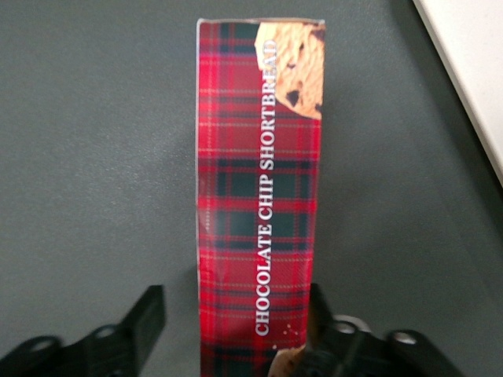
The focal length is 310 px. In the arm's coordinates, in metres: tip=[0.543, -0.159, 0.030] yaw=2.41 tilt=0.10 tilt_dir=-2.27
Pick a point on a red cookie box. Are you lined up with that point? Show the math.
Red cookie box: pixel (259, 197)
Going straight down, the gripper lands at: (231, 290)
Gap right in the image: about 0.015 m
Gap up in the image: about 0.054 m
Image right, in the arm's axes = (cos(yaw), sin(yaw)) = (cos(2.41), sin(2.41)) = (-0.744, 0.668)
Image up, in the arm's axes = (-sin(yaw), cos(yaw)) = (-0.668, -0.744)
Move = gap right * image right + gap up * image up = 0.015 * (-0.744, 0.668) + 0.054 * (-0.668, -0.744) = (-0.047, -0.030) m
Target = tip + move = (0.543, -0.159) + (-0.047, -0.030) = (0.496, -0.189) m
Length of the move = sqrt((-0.047)^2 + (-0.030)^2) = 0.056 m
Lined up (within 0.02 m)? 0.056 >= 0.02, so no
